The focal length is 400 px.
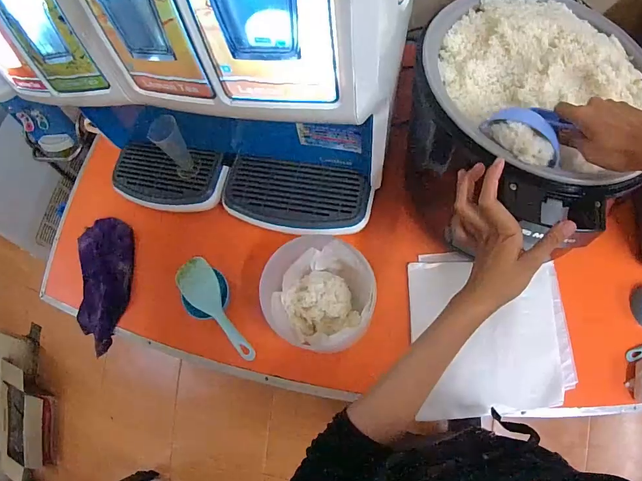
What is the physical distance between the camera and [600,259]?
0.629 m

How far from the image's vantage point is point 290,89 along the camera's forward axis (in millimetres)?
339

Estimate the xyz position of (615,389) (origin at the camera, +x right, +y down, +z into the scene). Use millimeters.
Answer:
(493, 286, 531)

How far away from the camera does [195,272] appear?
676 millimetres

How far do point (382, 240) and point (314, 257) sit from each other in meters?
0.123

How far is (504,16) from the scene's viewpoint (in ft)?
1.438

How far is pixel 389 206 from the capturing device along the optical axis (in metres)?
0.697

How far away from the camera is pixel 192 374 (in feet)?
4.683

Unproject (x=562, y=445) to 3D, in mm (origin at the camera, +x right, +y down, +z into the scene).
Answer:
(828, 806, 1154)

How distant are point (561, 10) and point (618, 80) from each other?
0.516 feet

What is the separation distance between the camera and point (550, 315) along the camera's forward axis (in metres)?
0.614

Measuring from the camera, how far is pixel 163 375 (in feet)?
5.061

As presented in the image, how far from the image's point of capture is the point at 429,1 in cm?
67.1

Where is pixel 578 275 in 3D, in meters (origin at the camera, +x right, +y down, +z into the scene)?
(0.463, 0.075, 0.624)

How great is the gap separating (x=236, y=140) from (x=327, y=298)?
320 mm
